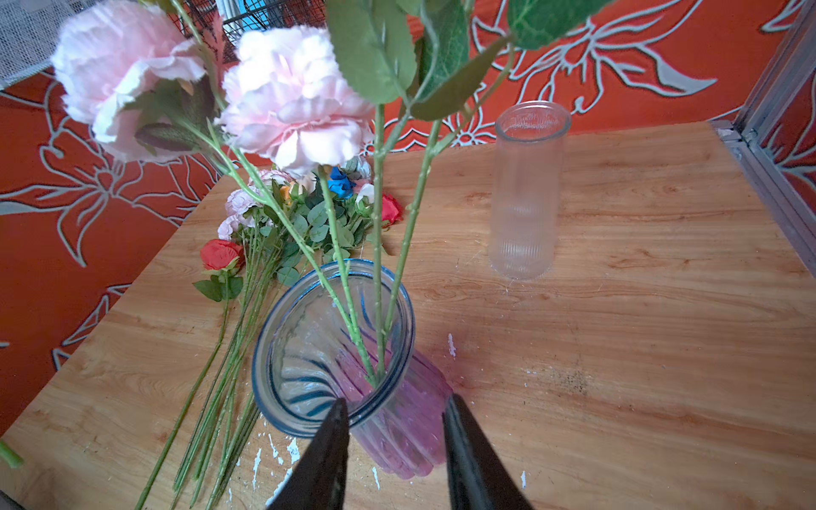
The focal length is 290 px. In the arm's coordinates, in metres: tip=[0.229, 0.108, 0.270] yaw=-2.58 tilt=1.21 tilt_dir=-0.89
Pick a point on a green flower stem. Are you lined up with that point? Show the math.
Green flower stem: at (355, 335)
Going straight down, the gripper lands at: (472, 478)
Offset right in the picture ≈ -0.052 m
Offset up in the picture ≈ 0.065 m
Picture right, in the arm's axes = (cos(yaw), sin(yaw)) = (cos(-2.58), sin(-2.58)) = (-0.846, -0.533)
Picture up, in the arm's axes = (-sin(yaw), cos(yaw)) = (0.533, -0.846)
Move = offset right × picture right + offset up × picture up = -0.052 × (-0.846, -0.533) + 0.065 × (0.533, -0.846) = (0.079, -0.027) m
Goal = tip + move = (0.229, 0.108) + (0.079, -0.027) = (0.308, 0.081) m
Length of the move = √(0.079² + (-0.027)²) = 0.083 m
Lined up (within 0.02 m)? 0.083 ≥ 0.02, so no
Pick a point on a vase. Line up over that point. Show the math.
Vase: at (307, 362)
Going straight down, the gripper lands at: (472, 478)
Offset right in the picture ≈ -0.082 m
Offset up in the picture ≈ 0.048 m
Picture right, in the arm's axes = (cos(yaw), sin(yaw)) = (cos(-2.58), sin(-2.58)) = (-0.846, -0.533)
Picture up, in the arm's axes = (-sin(yaw), cos(yaw)) = (0.533, -0.846)
Move = offset right × picture right + offset up × picture up = -0.082 × (-0.846, -0.533) + 0.048 × (0.533, -0.846) = (0.095, 0.003) m
Goal = tip + move = (0.229, 0.108) + (0.095, 0.003) = (0.324, 0.111) m
Length of the move = √(0.095² + 0.003²) = 0.095 m
Lined up already (within 0.02 m)? 0.095 ≥ 0.02, so no
